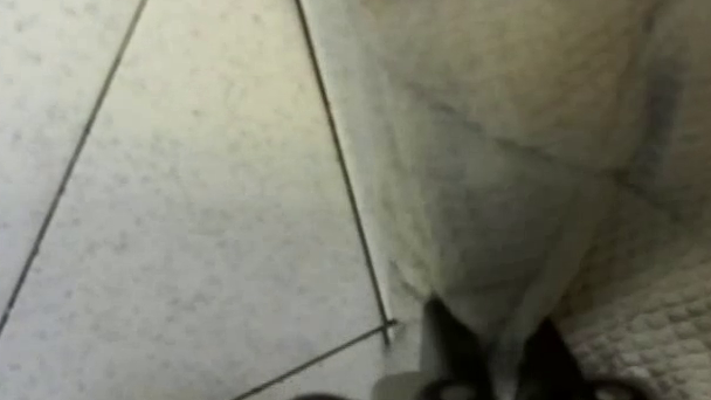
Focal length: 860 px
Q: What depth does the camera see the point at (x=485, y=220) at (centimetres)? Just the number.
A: 14
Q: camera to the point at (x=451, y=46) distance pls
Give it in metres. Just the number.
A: 0.13
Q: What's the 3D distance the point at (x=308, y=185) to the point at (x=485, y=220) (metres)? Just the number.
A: 0.04
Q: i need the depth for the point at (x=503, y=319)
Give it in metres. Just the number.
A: 0.15
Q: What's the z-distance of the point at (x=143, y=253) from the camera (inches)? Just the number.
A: 6
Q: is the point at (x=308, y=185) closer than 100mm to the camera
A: No.
